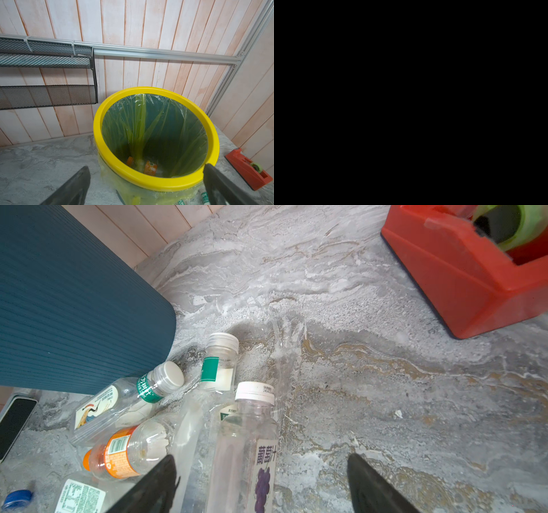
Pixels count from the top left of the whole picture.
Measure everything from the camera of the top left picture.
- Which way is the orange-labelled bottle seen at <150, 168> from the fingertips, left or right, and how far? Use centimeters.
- Right: 1.7 cm
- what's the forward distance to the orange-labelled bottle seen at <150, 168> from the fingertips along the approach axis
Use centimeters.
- 22.2 cm
